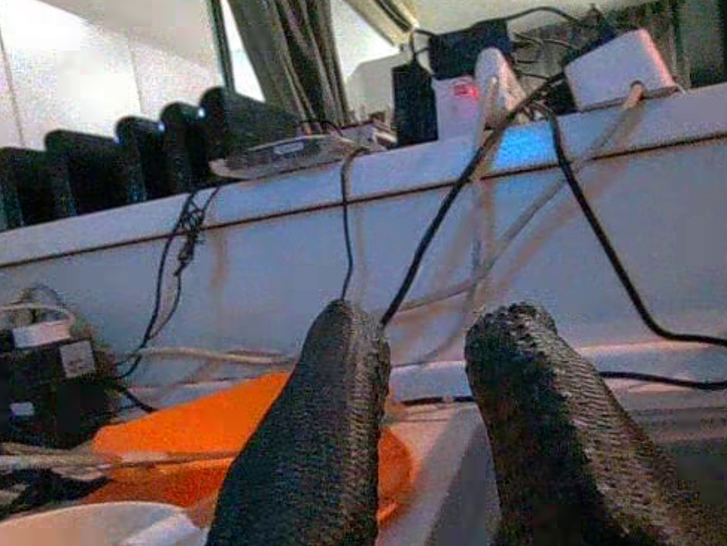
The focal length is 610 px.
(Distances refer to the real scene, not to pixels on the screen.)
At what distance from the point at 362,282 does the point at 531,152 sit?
0.18 meters

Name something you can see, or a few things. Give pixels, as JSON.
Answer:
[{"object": "flat orange plate", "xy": [210, 446]}]

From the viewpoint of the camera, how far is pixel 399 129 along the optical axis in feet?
1.88

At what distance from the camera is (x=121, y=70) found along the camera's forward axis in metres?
0.99

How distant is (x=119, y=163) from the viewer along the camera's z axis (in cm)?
68.6

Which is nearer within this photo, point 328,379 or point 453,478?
point 328,379

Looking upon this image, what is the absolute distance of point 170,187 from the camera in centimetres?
66.7

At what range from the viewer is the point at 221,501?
0.210ft

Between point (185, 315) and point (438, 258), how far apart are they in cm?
27.7

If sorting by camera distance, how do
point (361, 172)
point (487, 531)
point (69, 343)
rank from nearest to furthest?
point (487, 531)
point (361, 172)
point (69, 343)

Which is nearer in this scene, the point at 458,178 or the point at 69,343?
the point at 458,178

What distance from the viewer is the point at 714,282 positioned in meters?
0.44

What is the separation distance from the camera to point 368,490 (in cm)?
6.4

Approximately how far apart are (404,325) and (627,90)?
269 millimetres

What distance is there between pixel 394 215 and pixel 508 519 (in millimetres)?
454

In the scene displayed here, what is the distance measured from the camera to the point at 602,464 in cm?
6.1

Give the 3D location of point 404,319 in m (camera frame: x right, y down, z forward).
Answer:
(0.039, 0.043, 0.546)

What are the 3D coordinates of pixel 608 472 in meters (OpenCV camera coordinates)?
(0.026, 0.021, 0.060)
